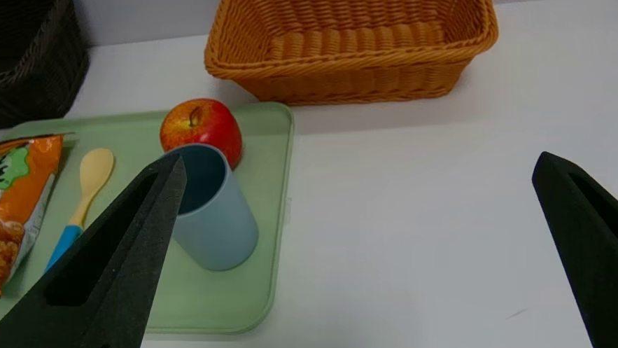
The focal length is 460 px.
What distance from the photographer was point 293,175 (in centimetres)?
46.9

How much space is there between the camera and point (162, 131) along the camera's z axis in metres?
0.45

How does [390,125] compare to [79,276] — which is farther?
[390,125]

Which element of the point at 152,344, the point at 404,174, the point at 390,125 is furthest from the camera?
the point at 390,125

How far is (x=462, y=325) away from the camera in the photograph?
0.35 metres

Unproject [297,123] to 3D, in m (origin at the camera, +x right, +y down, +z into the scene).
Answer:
(-0.012, -0.056, 0.512)

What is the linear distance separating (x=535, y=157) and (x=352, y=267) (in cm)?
20.7

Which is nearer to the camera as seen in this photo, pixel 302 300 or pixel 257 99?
pixel 302 300

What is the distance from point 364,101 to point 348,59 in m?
0.09

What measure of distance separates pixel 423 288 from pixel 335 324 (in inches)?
3.09

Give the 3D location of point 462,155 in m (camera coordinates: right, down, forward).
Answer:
(0.152, -0.018, 0.446)

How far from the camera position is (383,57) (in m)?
0.42

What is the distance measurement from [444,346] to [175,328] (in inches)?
8.73

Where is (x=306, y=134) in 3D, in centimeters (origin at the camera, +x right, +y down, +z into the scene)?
(-0.3, -4.3, 50.1)

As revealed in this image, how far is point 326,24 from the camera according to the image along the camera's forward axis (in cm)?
59.4

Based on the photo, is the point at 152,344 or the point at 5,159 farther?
the point at 5,159

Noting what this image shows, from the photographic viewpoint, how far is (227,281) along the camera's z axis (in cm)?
40.6

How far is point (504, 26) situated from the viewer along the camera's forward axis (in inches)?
21.80

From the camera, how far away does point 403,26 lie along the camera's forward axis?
0.57 meters

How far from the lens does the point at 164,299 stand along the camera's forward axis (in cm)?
40.6

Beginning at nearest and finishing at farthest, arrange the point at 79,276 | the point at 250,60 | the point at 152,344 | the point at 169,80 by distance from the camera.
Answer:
the point at 79,276 < the point at 152,344 < the point at 250,60 < the point at 169,80

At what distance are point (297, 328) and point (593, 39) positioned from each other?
46.1cm

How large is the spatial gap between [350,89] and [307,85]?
0.05 metres
